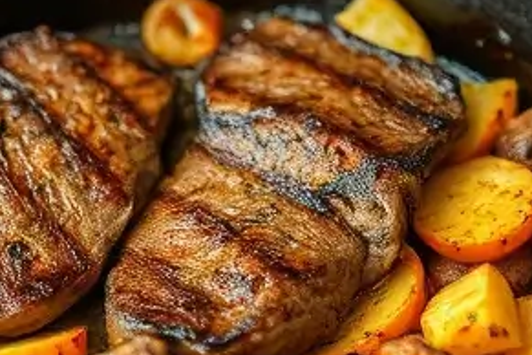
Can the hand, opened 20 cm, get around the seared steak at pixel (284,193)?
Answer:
yep
